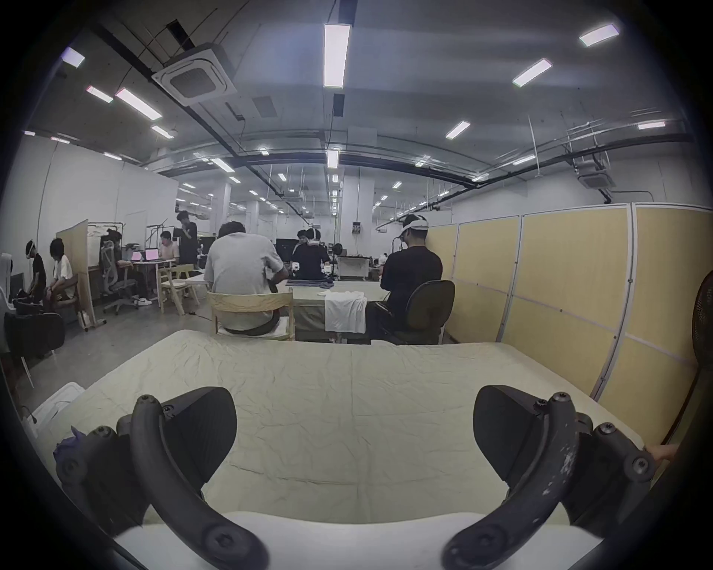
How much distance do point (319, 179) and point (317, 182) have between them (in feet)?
0.53

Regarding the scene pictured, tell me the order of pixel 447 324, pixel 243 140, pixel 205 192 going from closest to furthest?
1. pixel 447 324
2. pixel 243 140
3. pixel 205 192

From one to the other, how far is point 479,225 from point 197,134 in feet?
26.44

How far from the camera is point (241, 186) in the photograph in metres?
7.11

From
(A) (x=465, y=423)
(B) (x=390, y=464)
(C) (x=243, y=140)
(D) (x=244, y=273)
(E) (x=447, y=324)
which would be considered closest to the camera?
(B) (x=390, y=464)

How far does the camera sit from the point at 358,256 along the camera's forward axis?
6264 millimetres

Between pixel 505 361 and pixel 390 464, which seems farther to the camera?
pixel 505 361

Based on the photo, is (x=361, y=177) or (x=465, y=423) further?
(x=361, y=177)

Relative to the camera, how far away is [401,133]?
594.4cm

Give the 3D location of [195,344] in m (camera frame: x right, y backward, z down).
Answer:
(-0.793, -0.814, 0.292)

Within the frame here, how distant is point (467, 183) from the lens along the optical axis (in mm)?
5994

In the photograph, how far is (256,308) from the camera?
1005 millimetres

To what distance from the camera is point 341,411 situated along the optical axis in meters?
0.57

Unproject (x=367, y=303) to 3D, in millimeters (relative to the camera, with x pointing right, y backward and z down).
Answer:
(101, -1981, 170)

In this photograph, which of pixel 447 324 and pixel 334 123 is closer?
pixel 447 324

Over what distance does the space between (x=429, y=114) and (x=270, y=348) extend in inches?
275.08

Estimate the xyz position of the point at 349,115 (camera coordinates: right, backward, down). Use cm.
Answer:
(-22.0, -514.9, -527.3)

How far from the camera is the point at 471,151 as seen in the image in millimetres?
6165

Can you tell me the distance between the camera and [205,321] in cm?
226.9

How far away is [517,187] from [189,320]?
32.733 feet

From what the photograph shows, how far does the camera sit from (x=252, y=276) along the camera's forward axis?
3.351 feet

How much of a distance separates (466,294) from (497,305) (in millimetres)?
502

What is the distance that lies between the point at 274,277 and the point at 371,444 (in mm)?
1024
